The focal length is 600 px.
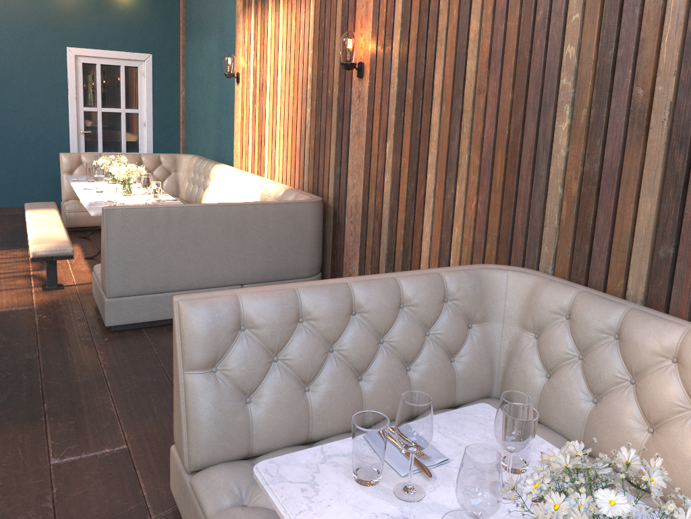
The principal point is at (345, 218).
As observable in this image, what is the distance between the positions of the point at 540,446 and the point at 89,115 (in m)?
8.36

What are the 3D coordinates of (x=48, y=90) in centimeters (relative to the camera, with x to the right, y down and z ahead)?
(-409, -176, 821)

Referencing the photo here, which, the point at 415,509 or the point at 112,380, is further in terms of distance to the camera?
the point at 112,380

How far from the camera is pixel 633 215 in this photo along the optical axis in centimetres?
247

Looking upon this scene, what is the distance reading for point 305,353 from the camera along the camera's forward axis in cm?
230

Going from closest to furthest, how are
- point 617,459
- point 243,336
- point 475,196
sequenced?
point 617,459
point 243,336
point 475,196

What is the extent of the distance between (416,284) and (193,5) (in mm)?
7088

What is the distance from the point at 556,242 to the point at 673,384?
2.94ft

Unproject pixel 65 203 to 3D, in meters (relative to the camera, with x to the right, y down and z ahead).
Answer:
(-3.34, -0.18, 7.12)

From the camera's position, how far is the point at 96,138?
867 centimetres

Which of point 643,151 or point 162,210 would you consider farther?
point 162,210

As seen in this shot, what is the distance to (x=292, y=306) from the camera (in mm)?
2314

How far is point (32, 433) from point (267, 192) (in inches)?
120

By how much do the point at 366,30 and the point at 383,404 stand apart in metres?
2.78

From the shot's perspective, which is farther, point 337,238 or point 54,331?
point 337,238

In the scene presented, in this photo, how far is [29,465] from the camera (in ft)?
8.38

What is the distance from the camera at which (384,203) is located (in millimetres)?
4127

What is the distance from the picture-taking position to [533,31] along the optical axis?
2911 mm

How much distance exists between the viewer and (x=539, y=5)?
2851 mm

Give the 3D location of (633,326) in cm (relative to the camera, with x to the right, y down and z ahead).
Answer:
(109, 40, 227)

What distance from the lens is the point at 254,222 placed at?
4.38m

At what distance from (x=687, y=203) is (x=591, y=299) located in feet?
1.71

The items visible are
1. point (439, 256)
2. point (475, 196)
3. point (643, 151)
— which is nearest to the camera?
point (643, 151)
